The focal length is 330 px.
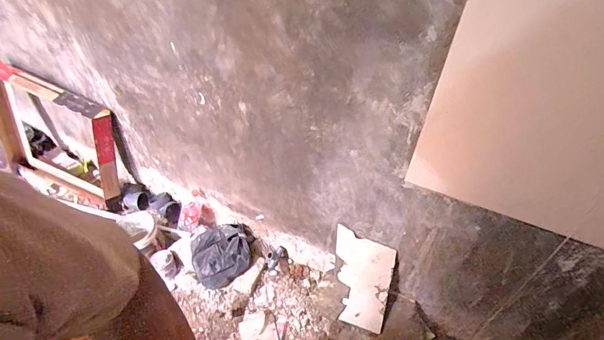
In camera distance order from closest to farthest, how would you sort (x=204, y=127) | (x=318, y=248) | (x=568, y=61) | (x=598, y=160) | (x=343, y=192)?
(x=568, y=61) < (x=598, y=160) < (x=343, y=192) < (x=204, y=127) < (x=318, y=248)

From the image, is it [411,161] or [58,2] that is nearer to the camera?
[411,161]

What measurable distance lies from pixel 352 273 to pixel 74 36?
135.7cm

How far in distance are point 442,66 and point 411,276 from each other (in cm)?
78.0

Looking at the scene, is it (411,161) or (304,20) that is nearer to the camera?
(304,20)

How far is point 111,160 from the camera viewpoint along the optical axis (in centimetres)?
154.9

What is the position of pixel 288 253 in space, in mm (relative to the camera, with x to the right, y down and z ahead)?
(-61, 378, 1501)

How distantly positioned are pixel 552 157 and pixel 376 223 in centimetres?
51.5

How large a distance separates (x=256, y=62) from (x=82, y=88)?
3.059 ft

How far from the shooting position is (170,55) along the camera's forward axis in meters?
1.085

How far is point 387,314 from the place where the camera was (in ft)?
4.262

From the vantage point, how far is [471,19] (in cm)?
60.8

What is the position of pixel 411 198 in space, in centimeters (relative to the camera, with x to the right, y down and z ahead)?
(31.3, 8.1, 94.2)

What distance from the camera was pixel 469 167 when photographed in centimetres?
82.0

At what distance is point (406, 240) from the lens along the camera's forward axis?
41.85 inches

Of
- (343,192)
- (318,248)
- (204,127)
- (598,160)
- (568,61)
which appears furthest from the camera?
(318,248)

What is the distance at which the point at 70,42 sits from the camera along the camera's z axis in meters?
1.250

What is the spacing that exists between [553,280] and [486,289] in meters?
0.189

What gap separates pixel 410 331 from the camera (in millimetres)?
1284

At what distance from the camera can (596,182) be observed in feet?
2.324

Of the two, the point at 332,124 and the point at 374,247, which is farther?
the point at 374,247

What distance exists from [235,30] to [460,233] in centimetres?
82.6

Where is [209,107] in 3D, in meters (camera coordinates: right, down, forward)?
(-0.309, -0.209, 1.107)
